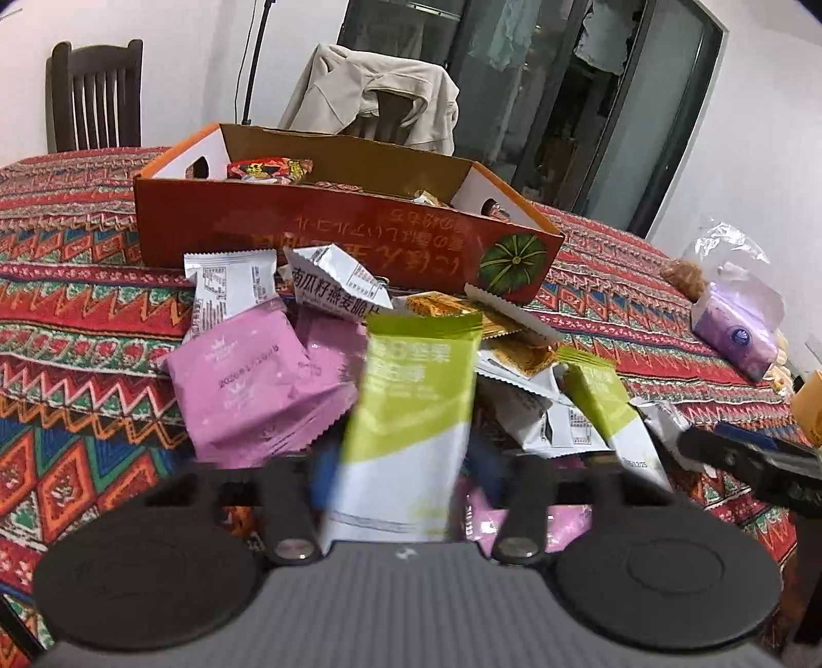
1. Is it false that the red snack packet @ (263, 170) is closer to the camera than the white printed packet @ (329, 281)?
Yes.
2. A graduated filter darkens the photo progressively toward its bottom edge. Which of the white printed packet @ (329, 281) or the beige jacket @ (338, 87) gets darkened more?
The white printed packet.
3. Would the white printed packet @ (329, 281) take up more of the picture if it were relocated to the beige jacket @ (338, 87)'s position?
No.
